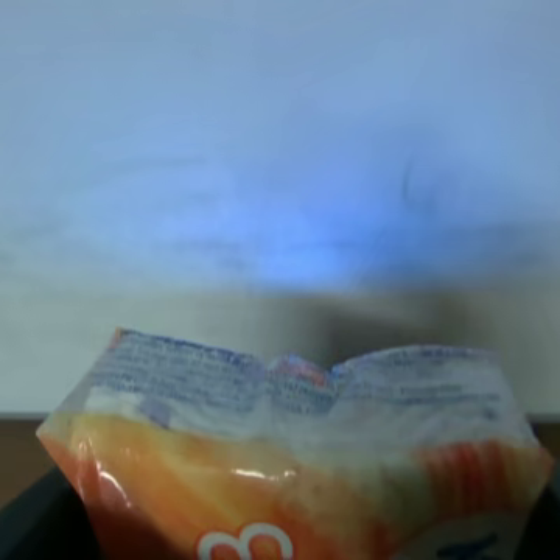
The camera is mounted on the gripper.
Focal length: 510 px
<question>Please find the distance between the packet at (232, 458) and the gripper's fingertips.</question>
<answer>3.4 centimeters</answer>
